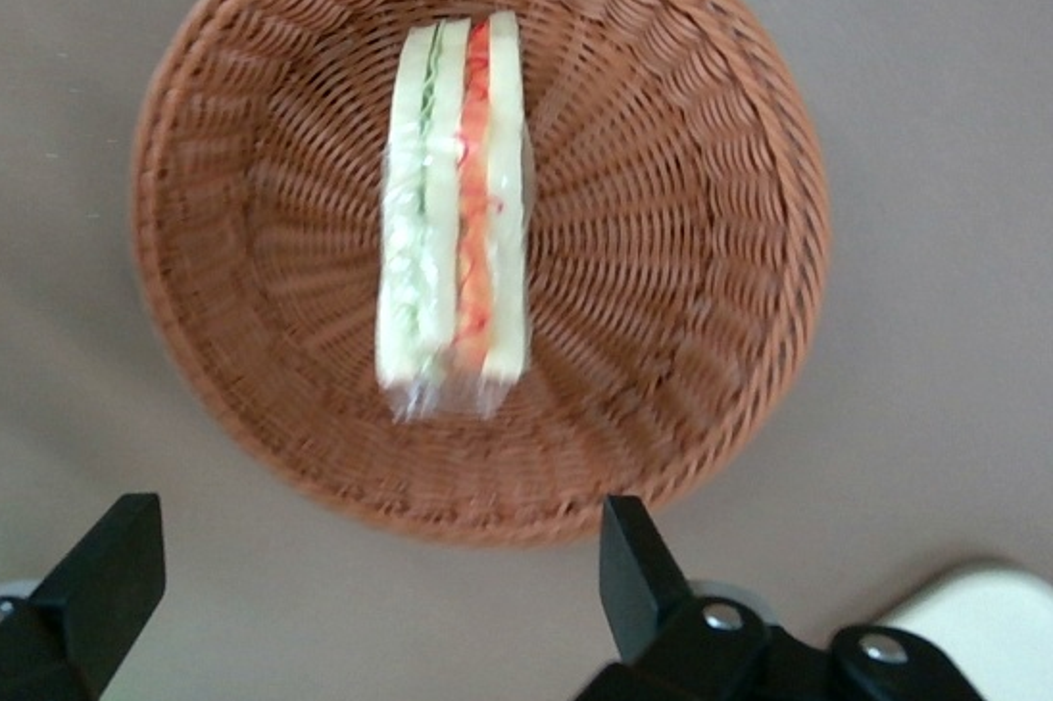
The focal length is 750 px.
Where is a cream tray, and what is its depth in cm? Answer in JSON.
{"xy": [986, 615], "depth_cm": 39.5}
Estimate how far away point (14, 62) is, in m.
0.370
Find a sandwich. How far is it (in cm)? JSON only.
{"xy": [454, 229], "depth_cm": 26.0}
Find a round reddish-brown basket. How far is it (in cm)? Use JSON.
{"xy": [669, 179], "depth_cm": 33.0}
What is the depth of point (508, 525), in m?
0.358
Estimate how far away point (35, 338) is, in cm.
42.8
